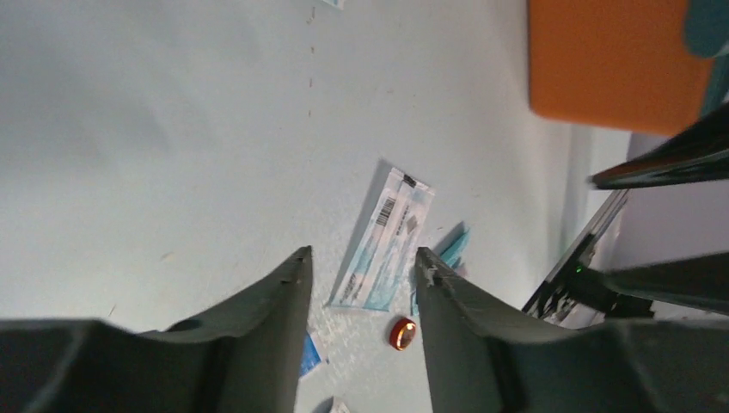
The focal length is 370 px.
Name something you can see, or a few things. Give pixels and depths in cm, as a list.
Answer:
- long white-and-teal packet (387, 242): 26.0 cm
- kit (615, 64): 27.5 cm

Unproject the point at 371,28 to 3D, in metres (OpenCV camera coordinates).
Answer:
(0.003, -0.096, 0.199)

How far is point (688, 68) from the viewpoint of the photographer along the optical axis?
24.6 centimetres

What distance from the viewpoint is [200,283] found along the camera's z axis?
0.17 m

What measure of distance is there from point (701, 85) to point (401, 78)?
20.6 cm

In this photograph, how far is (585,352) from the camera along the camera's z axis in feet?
0.13

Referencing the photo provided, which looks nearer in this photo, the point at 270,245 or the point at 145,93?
the point at 145,93

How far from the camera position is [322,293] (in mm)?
229

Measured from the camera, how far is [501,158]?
0.34 metres

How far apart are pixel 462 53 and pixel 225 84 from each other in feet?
0.57

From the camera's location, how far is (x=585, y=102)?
0.31 metres

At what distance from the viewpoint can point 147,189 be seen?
145 mm

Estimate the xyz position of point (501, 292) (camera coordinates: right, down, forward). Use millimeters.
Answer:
(161, 103, 443)

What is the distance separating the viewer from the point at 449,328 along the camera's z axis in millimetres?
87

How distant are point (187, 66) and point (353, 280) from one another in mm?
158

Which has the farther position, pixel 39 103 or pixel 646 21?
pixel 646 21

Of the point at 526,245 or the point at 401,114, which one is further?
the point at 526,245

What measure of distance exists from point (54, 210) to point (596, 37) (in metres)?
0.34
